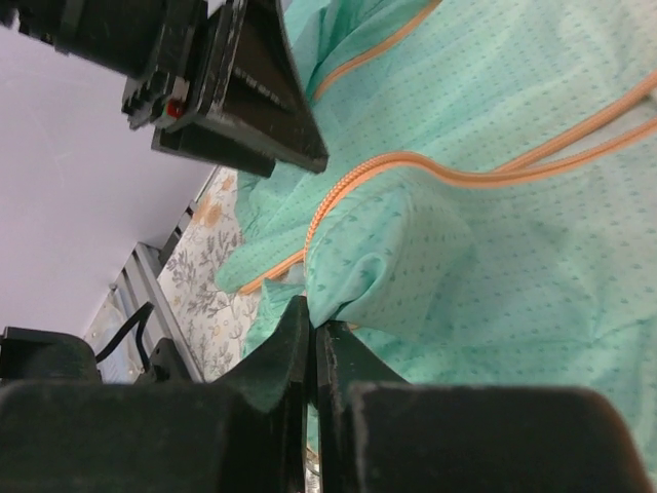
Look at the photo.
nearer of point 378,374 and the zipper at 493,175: point 378,374
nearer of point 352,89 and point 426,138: point 426,138
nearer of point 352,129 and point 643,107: point 643,107
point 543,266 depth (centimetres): 19
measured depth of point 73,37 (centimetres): 20
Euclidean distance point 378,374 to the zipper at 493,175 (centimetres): 18
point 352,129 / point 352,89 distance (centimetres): 6
